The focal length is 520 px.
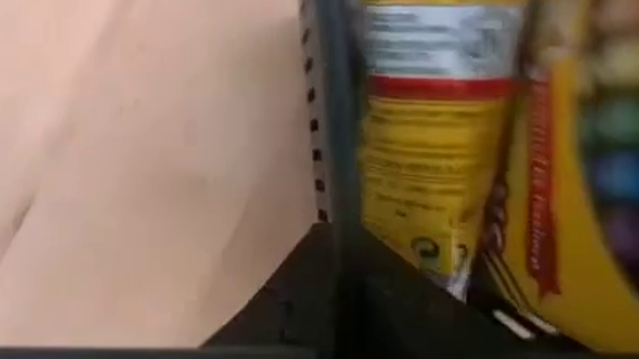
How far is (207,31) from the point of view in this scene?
0.432 feet

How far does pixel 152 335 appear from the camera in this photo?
0.126 meters

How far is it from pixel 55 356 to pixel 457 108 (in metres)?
0.076

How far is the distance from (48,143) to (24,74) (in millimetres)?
18

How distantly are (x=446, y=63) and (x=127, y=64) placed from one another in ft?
0.260

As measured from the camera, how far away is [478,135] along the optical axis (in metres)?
0.094

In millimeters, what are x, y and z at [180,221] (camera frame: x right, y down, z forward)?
(-35, 10, 128)

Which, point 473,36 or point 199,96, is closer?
point 473,36

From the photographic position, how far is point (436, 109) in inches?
3.68

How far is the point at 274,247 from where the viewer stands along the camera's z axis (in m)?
0.133

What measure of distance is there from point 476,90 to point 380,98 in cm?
1.7

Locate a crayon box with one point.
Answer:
(588, 137)

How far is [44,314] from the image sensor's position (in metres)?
0.120

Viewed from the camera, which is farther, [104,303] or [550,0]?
[104,303]

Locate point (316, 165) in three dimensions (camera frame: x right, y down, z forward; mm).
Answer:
(-1, -4, 134)

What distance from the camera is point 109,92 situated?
126 millimetres

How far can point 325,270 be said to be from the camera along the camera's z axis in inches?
3.24
